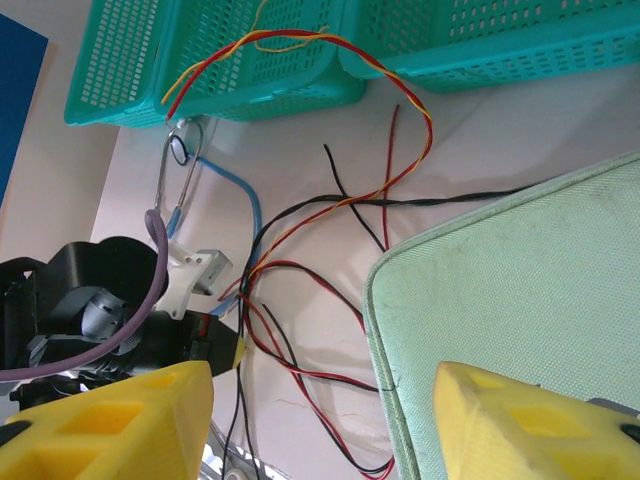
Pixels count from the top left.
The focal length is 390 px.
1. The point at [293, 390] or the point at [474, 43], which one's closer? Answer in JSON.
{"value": "point at [474, 43]"}
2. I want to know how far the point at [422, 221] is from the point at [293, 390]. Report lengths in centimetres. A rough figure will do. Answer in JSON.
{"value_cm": 21}
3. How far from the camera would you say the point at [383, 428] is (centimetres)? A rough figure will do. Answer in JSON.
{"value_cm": 34}
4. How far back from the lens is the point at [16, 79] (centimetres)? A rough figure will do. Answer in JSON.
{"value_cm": 65}
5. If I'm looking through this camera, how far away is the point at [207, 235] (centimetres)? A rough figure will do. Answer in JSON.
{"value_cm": 52}
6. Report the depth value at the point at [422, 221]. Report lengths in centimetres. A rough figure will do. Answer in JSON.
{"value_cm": 35}
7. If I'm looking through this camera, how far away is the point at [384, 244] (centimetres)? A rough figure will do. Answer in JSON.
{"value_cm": 37}
